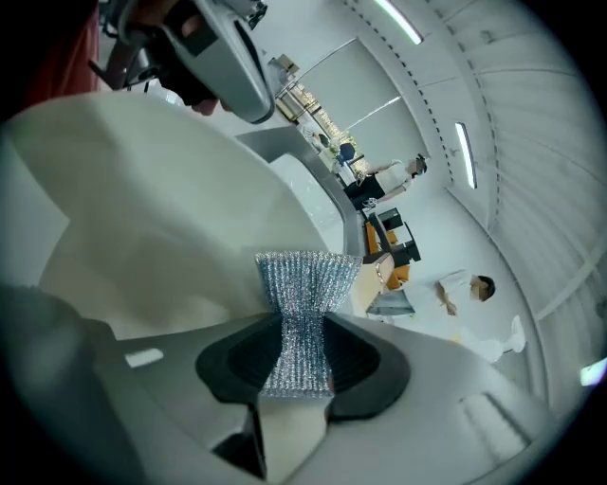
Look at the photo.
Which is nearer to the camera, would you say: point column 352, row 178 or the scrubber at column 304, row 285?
The scrubber at column 304, row 285.
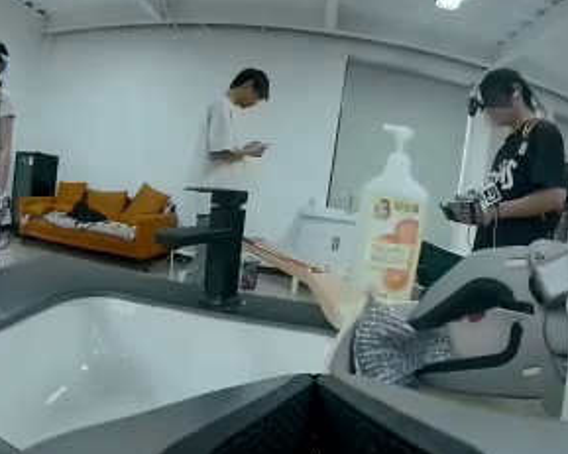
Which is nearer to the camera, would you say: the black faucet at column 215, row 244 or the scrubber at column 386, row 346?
The scrubber.
